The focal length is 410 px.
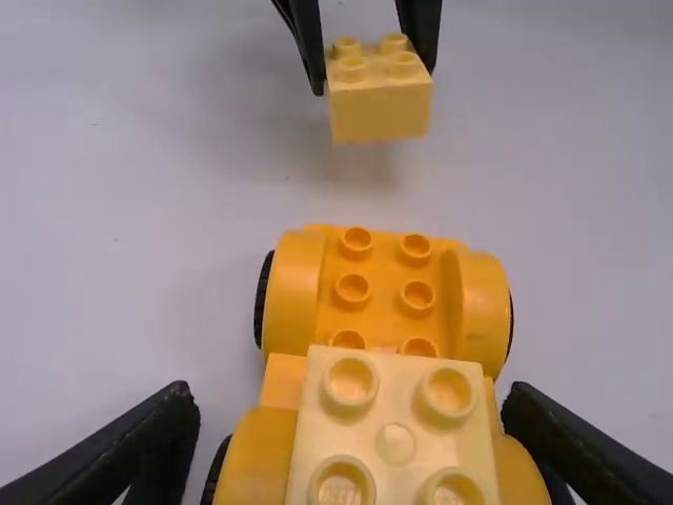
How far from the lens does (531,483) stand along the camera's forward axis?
68 millimetres

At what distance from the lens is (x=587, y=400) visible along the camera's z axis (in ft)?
0.37

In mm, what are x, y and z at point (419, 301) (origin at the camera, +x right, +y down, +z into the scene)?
(19, 11, 104)

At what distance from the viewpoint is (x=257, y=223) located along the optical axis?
14.4cm

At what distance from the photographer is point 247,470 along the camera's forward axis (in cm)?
6.5

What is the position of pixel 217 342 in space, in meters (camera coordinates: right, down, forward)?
(-0.036, 0.024, 0.114)

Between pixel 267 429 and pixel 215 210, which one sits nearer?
pixel 267 429

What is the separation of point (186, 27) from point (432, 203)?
187 millimetres

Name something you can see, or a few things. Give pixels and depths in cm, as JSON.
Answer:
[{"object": "pale yellow block", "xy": [394, 436], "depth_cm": 6.5}]

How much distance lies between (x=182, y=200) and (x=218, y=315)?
5.2 centimetres

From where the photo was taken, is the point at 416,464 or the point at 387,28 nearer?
the point at 416,464

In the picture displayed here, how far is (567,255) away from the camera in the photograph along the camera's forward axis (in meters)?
0.15

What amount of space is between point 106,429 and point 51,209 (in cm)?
10.4

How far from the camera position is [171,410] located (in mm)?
82

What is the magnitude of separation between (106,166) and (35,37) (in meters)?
0.12

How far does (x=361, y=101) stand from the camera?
0.414 ft

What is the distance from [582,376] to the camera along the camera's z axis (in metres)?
0.12

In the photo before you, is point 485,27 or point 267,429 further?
point 485,27
